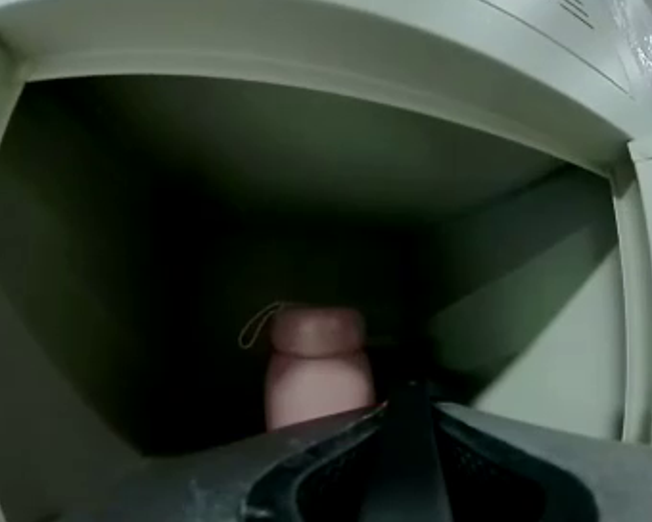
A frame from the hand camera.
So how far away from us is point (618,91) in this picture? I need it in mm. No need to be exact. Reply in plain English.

Somewhere near 80 millimetres.

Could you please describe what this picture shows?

A pink bottle-like container with a thin loop at its top sits inside a dim, pale-walled compartment, with a dark gripper in the foreground.

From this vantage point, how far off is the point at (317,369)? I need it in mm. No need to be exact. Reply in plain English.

The camera is 164 millimetres from the point at (317,369).

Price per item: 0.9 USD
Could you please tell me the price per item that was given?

0.9 USD

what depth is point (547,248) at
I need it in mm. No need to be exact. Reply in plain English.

It's 175 millimetres away.

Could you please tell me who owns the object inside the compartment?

I can't tell from the photo.

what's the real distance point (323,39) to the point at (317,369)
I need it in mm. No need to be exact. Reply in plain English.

Roughly 155 millimetres.

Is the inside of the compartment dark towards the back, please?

Yes, it is dark.

